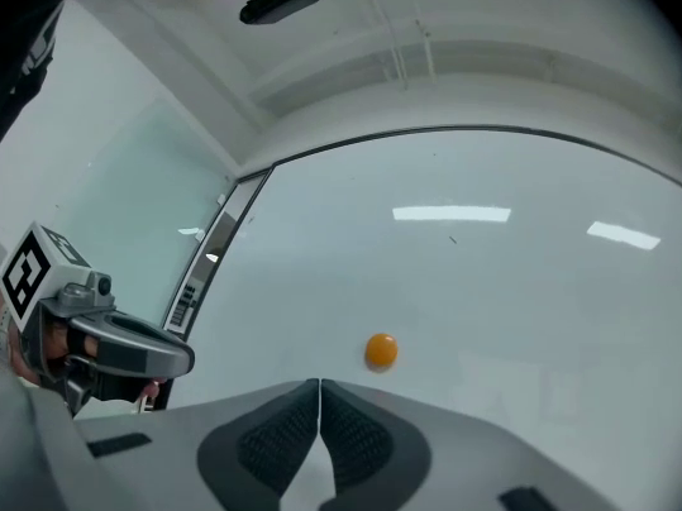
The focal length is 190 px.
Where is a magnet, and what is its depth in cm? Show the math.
Location: (382, 352)
Edge pixels: (382, 334), (382, 367)
Size in pixels = 367 − 334 = 33 px
Actual size ≈ 3.2 cm
Depth = focal length × actual size / size in pixels = 190 × 3.2 / 33 = 18.4 cm
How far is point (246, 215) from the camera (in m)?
0.410
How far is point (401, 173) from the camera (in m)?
0.252
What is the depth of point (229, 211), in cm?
148.4
